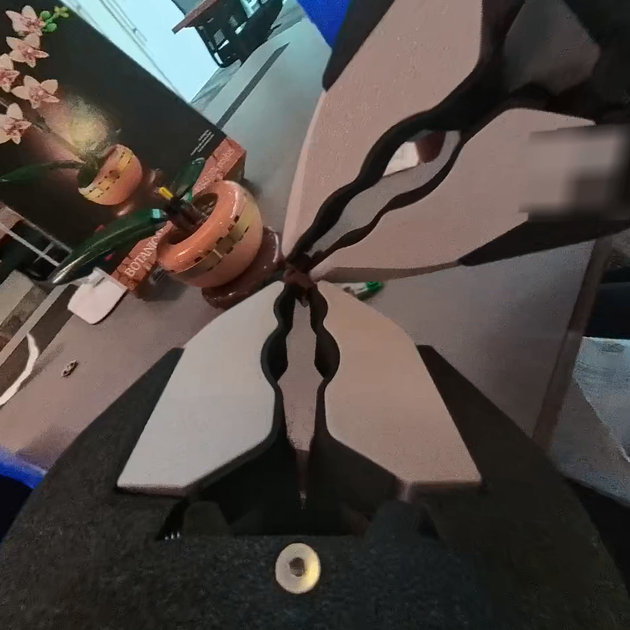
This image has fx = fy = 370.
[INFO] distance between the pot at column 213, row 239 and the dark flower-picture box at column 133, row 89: 244mm
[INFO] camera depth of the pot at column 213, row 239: 229mm
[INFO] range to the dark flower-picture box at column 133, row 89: 355mm
